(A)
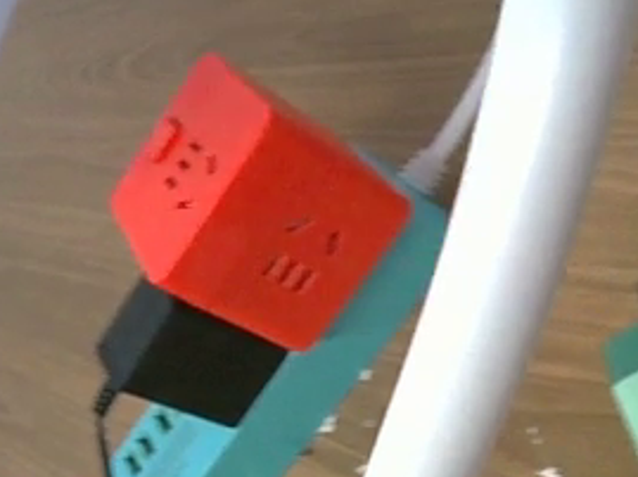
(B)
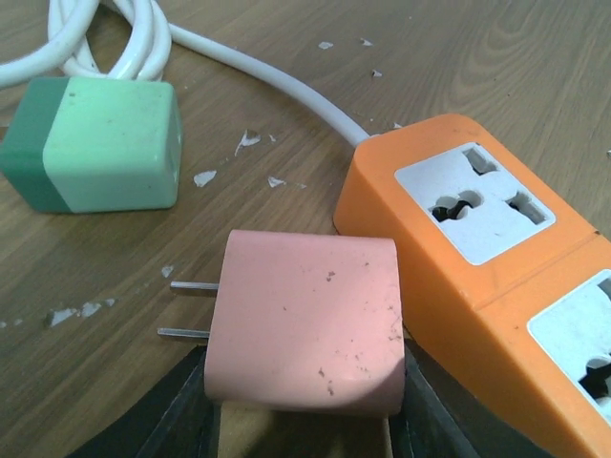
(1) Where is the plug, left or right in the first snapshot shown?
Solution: left
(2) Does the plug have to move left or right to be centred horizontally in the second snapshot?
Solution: right
